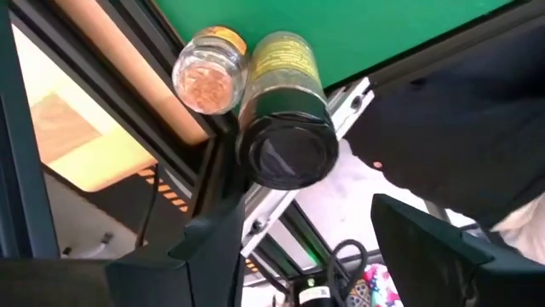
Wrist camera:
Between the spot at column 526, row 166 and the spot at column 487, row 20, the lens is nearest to the spot at column 487, row 20.
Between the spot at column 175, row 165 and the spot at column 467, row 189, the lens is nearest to the spot at column 175, row 165.
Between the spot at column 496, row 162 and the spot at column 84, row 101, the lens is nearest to the spot at column 84, row 101.
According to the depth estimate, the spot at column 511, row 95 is 8.5 inches from the camera.
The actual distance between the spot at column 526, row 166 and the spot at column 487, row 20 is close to 6.4 inches.
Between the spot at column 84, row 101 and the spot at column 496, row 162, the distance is 14.5 inches.
